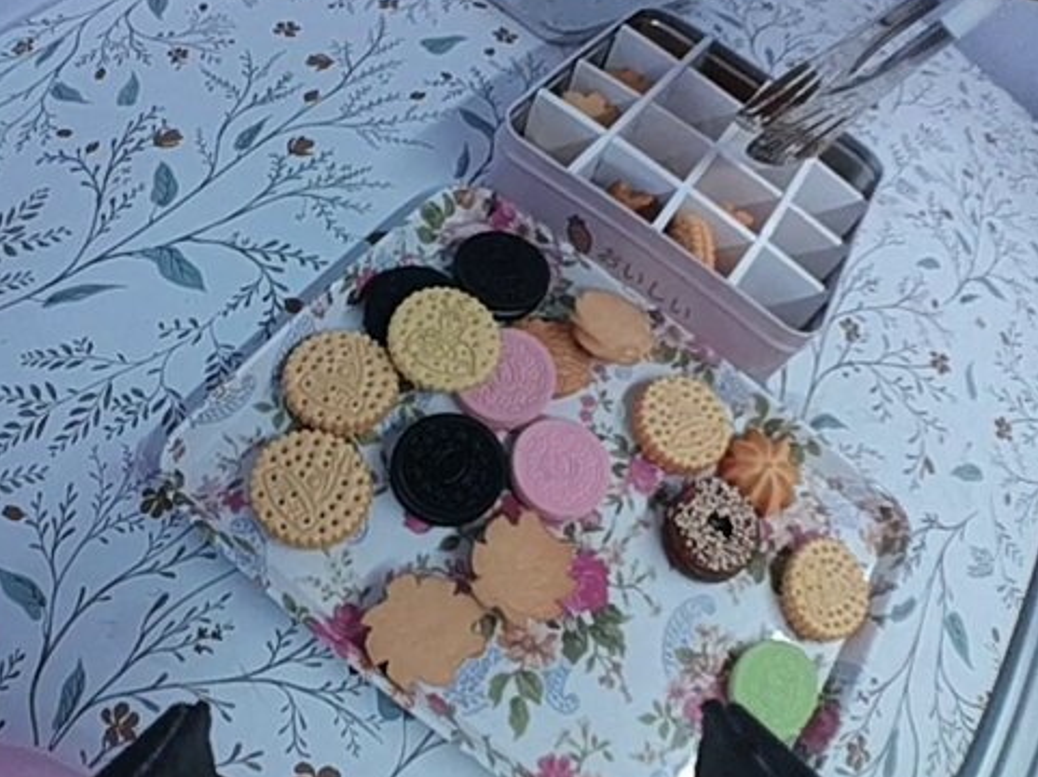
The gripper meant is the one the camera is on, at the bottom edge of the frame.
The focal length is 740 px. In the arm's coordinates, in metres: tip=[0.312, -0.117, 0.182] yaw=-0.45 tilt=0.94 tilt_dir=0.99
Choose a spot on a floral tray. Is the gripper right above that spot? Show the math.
Floral tray: pixel (577, 711)
Going straight down, the gripper lands at: (373, 737)
Offset right in the image ≈ 0.078 m
Offset up in the image ≈ 0.010 m
Image right, in the arm's axes = (cos(yaw), sin(yaw)) = (cos(-0.45), sin(-0.45)) = (0.900, -0.435)
Image up, in the arm's axes = (-sin(yaw), cos(yaw)) = (0.435, 0.900)
Move = offset right × image right + offset up × image up = 0.078 × (0.900, -0.435) + 0.010 × (0.435, 0.900) = (0.075, -0.025) m
Target = tip + move = (0.312, -0.117) + (0.075, -0.025) = (0.387, -0.142) m
Length of the move = √(0.075² + (-0.025)²) = 0.079 m
Lined up (within 0.02 m)? 0.079 ≥ 0.02, so no
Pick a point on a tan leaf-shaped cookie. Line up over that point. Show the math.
Tan leaf-shaped cookie: pixel (525, 581)
Going straight down, the gripper lands at: (373, 737)
Offset right in the image ≈ 0.054 m
Offset up in the image ≈ 0.060 m
Image right, in the arm's axes = (cos(yaw), sin(yaw)) = (cos(-0.45), sin(-0.45)) = (0.900, -0.435)
Image up, in the arm's axes = (-sin(yaw), cos(yaw)) = (0.435, 0.900)
Move = offset right × image right + offset up × image up = 0.054 × (0.900, -0.435) + 0.060 × (0.435, 0.900) = (0.075, 0.031) m
Target = tip + move = (0.312, -0.117) + (0.075, 0.031) = (0.387, -0.086) m
Length of the move = √(0.075² + 0.031²) = 0.081 m
Lined up before the move (within 0.02 m)? 0.081 ≥ 0.02, so no
